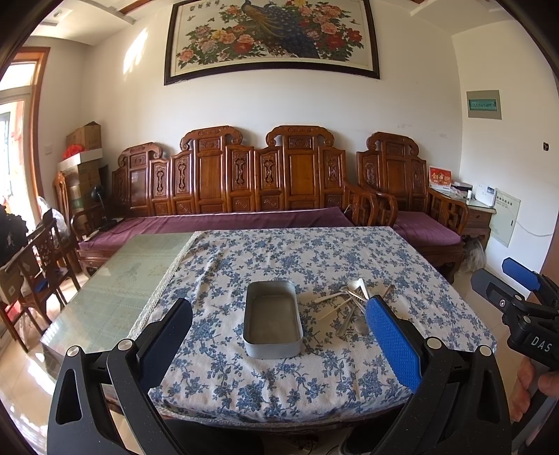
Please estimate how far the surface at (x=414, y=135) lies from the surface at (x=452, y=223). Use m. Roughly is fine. 0.85
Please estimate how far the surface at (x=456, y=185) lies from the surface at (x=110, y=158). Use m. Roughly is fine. 3.36
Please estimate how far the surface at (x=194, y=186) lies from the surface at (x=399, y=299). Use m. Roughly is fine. 1.59
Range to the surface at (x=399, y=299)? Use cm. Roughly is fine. 54
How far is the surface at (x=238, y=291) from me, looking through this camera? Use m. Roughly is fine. 0.61
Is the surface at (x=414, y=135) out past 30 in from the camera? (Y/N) Y
